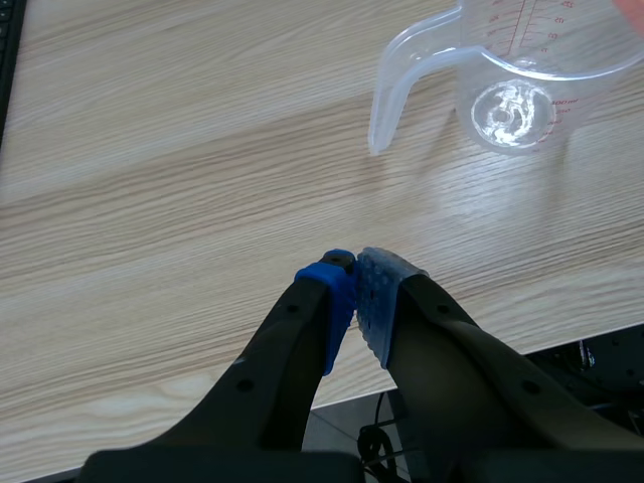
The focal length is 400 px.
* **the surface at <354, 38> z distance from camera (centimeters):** 31
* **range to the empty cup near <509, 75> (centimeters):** 18
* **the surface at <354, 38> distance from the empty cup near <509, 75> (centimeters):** 17
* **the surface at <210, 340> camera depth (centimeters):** 24
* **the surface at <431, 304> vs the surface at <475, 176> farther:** surface at <475, 176>
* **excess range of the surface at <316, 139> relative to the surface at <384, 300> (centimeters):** 18
